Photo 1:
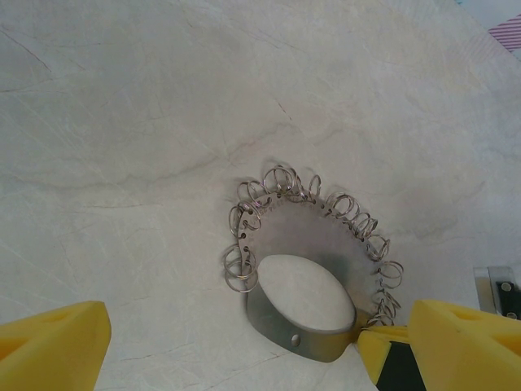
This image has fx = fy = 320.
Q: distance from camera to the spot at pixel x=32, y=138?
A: ~16.9 centimeters
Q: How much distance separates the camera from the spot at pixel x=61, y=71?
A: ~17.9 centimeters
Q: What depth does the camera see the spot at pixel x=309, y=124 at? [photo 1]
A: ~27.5 centimeters
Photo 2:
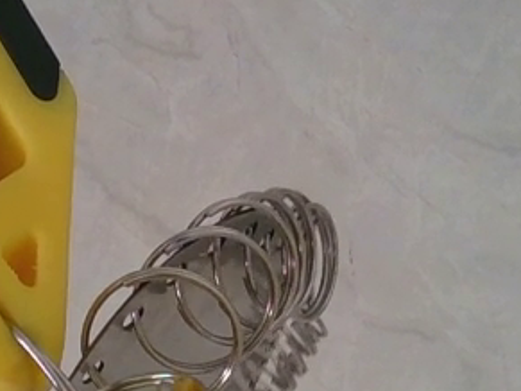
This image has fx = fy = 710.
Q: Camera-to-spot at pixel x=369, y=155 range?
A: ~47.6 centimeters
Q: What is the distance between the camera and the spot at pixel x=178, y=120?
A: ~50.7 centimeters
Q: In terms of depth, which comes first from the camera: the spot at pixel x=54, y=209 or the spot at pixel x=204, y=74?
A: the spot at pixel x=54, y=209
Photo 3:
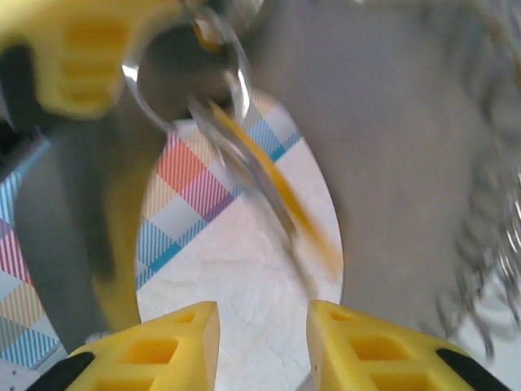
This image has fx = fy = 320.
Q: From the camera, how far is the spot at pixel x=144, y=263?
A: ~75.0 centimeters
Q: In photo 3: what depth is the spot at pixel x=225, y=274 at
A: ~56.5 centimeters
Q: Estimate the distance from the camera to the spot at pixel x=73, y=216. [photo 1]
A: ~17.6 centimeters
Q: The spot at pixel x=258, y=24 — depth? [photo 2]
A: ~53.2 centimeters
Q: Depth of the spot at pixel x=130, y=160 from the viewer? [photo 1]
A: ~19.4 centimeters
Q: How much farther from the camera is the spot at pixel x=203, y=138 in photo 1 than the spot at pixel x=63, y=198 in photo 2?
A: 13.1 centimeters
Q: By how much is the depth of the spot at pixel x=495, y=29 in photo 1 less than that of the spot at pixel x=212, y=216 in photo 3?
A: 26.7 centimeters
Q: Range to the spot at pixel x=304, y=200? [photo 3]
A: ~57.8 centimeters
